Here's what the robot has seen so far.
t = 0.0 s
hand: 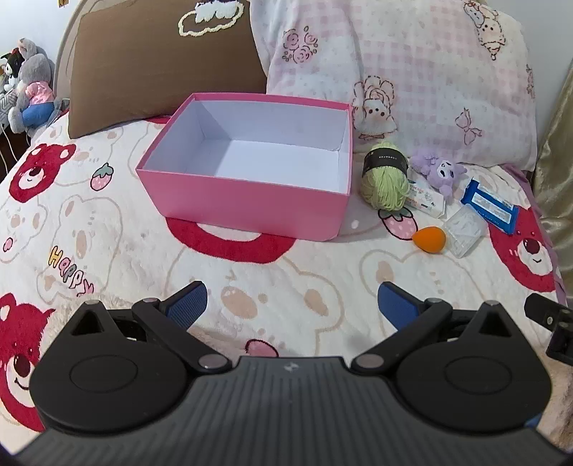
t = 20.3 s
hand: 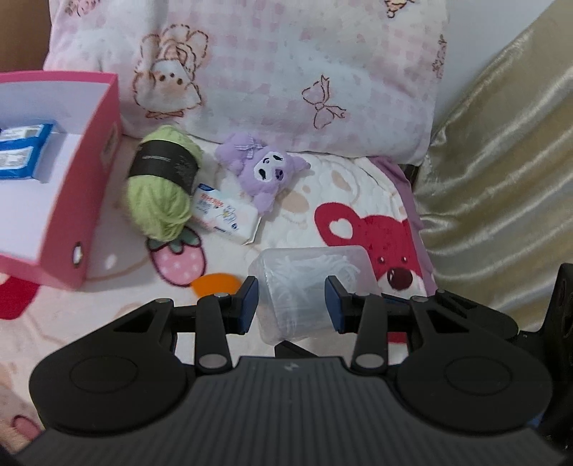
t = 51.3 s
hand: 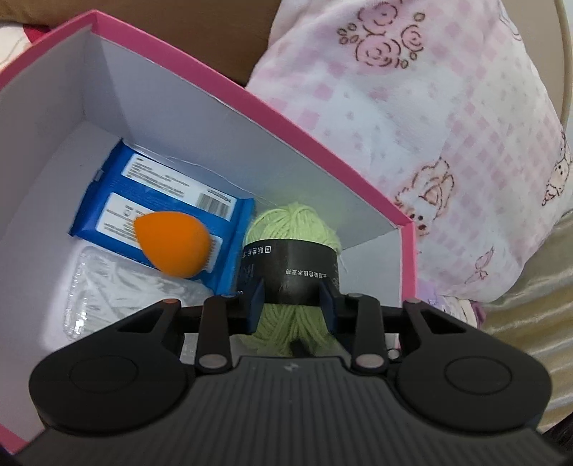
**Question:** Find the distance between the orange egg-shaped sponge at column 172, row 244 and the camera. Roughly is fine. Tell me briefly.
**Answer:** Approximately 13 cm.

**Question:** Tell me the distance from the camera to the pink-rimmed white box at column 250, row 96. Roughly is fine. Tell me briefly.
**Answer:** About 14 cm.

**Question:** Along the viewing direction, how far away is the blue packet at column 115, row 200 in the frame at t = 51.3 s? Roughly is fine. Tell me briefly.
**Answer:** Somewhere near 14 cm.

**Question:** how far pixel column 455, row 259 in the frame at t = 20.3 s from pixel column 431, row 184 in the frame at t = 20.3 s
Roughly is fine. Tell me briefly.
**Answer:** About 24 cm.

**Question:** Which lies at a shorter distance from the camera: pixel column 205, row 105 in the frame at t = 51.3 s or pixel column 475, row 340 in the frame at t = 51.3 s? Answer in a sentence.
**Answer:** Pixel column 475, row 340 in the frame at t = 51.3 s is closer.

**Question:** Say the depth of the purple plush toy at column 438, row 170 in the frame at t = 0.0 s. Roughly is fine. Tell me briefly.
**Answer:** Looks like 42 cm.

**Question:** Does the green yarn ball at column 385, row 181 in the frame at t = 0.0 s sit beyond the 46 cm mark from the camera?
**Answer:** No

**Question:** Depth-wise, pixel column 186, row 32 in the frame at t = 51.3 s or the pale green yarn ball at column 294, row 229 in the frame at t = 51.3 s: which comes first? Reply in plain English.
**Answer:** Going with the pale green yarn ball at column 294, row 229 in the frame at t = 51.3 s.

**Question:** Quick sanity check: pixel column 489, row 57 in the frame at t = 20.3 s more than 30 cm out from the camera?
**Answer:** Yes

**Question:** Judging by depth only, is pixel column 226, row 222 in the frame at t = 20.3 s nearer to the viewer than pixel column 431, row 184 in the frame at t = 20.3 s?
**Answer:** Yes

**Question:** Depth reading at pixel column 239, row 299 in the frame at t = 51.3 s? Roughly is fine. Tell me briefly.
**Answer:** About 11 cm from the camera.

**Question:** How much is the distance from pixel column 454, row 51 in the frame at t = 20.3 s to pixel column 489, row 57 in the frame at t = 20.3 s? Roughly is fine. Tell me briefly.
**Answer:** Straight line: 14 cm.

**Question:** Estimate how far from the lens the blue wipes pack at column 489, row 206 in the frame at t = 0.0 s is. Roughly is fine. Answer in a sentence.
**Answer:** It's 41 cm away.

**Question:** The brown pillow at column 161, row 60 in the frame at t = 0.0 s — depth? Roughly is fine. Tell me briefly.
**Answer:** 38 cm from the camera.

